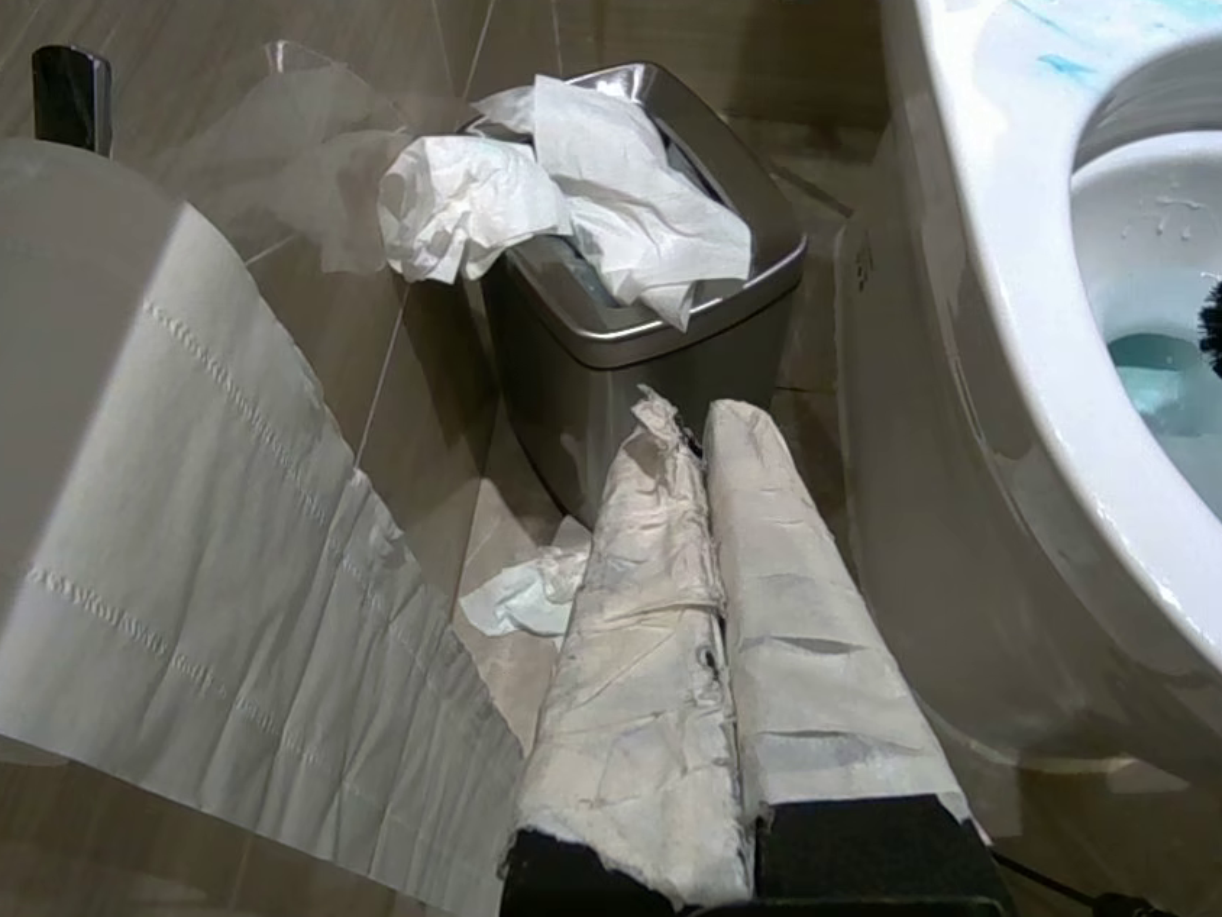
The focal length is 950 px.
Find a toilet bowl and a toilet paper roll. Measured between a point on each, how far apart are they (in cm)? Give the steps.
Toilet bowl: pixel (1195, 575), depth ≈ 34.9 cm
Toilet paper roll: pixel (49, 546), depth ≈ 15.2 cm
Gap across the image ≈ 30.8 cm
Depth gap = 34.9 − 15.2 = 19.7 cm
Total distance = √(gap across the image² + depth gap²) = √(30.8² + 19.7²) = 36.6 cm
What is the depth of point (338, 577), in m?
0.263
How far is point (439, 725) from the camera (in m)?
0.397
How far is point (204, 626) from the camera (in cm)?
19.9
